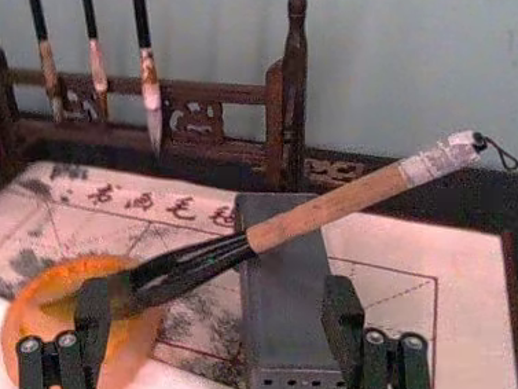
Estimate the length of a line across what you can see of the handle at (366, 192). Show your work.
Physical size ≈ 11.5 cm
Edges: (250, 245), (480, 141)
Size in pixels = √((480 − 250)² + (245 − 141)²) = 252 px
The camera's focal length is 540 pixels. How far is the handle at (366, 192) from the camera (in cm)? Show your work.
Distance = focal length × physical size / size in pixels = 540 × 11.5 / 252 = 24.6 cm
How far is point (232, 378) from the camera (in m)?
0.290
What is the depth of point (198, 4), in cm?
48.4
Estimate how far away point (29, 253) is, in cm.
40.0
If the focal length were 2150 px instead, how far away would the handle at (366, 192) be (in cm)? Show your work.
Distance = focal length × physical size / size in pixels = 2150 × 11.5 / 252 = 98.1 cm
